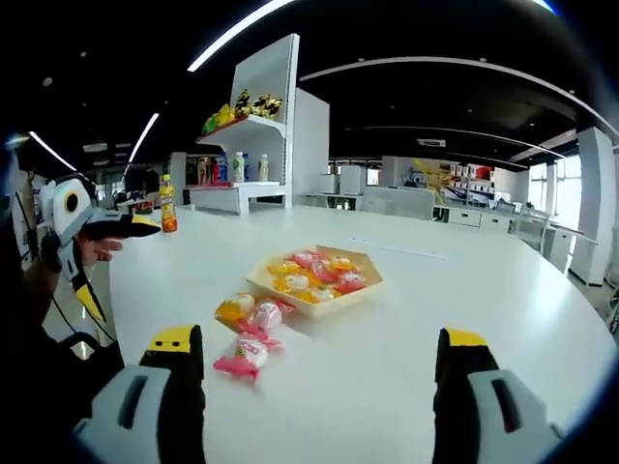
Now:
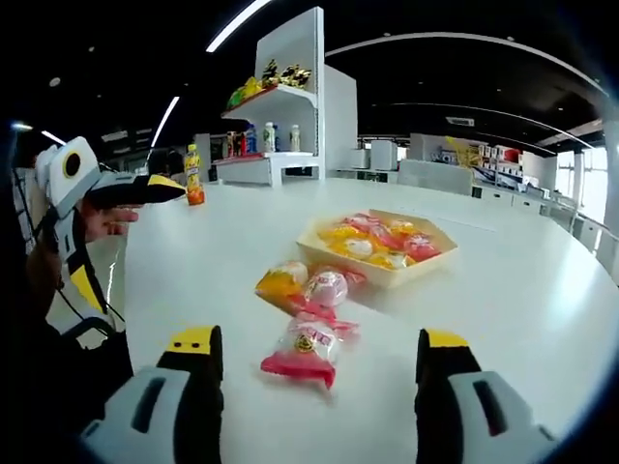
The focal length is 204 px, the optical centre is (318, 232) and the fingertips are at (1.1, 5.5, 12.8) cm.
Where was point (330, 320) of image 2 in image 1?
[263, 338]
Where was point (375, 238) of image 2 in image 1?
[313, 273]
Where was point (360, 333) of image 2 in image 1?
[284, 348]
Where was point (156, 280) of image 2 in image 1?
[132, 302]
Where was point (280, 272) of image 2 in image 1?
[232, 302]
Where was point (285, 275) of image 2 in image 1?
[235, 305]
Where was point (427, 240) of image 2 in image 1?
[357, 275]
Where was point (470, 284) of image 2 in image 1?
[395, 313]
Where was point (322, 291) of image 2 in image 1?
[260, 317]
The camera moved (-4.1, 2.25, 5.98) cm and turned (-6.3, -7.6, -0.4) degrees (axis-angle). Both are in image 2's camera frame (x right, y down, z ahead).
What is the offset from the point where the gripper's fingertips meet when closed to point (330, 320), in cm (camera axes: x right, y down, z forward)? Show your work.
Same point in image 1: (263, 338)
Lens distortion: too large to triangulate
Estimated depth ~ 14.2 cm
Right of the camera ~ 0.9 cm
Down from the camera ~ 6.5 cm
From the fingertips = (right, down, depth) - fingertips = (0.9, 6.5, 14.2) - (1.1, 5.5, 12.8) = (-0.2, 1.0, 1.4) cm
Between the fingers? maybe
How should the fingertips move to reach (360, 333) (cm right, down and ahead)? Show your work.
Same point in image 1: (284, 348)
Lens distortion: too large to triangulate
Estimated depth ~ 14.3 cm
Right of the camera ~ 3.3 cm
Down from the camera ~ 7.8 cm
From the fingertips = (right, down, depth) - fingertips = (3.3, 7.8, 14.3) - (1.1, 5.5, 12.8) = (2.2, 2.3, 1.5) cm
Between the fingers? no
